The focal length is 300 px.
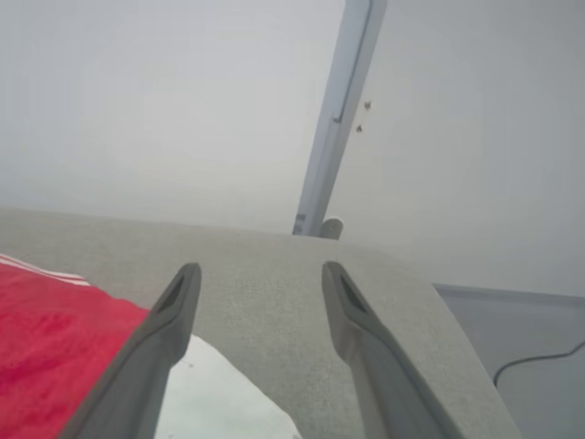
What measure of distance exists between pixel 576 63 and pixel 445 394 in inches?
22.25

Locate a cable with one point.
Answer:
(554, 356)

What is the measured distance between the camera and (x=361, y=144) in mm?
540

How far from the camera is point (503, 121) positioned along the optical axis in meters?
0.547

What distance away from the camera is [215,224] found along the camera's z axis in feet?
1.793

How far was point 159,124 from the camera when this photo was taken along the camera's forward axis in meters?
0.424

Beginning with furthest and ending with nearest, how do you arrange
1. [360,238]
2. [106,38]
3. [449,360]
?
[360,238] > [106,38] > [449,360]

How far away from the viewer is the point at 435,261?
735 mm

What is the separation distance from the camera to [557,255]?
2.515 feet

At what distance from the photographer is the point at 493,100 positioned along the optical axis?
522mm

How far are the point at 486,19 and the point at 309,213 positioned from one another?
0.399 m

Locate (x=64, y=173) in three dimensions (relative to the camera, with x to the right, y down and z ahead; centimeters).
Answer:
(-36.9, -7.5, 44.1)

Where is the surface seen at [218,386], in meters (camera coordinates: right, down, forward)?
(-0.053, 0.119, 0.208)

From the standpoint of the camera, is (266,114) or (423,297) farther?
(266,114)

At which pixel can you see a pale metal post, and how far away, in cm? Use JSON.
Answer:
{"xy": [337, 115], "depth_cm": 49.9}

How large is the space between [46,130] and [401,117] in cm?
55.8

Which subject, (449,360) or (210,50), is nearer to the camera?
(449,360)

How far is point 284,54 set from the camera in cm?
39.8

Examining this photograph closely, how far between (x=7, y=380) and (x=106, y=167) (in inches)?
14.75
